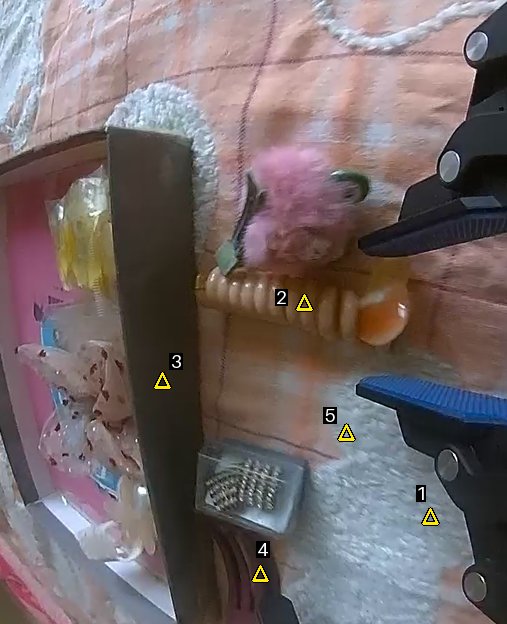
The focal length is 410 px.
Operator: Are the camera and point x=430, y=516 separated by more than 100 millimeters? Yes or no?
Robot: yes
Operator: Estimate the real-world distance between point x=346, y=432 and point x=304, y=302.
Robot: 55 millimeters
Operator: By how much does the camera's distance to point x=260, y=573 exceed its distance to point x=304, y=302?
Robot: 50 millimeters
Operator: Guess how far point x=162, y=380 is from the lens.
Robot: 162 millimeters
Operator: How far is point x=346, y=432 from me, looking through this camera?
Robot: 151 millimeters
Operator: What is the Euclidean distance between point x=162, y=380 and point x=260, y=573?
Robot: 117 millimeters
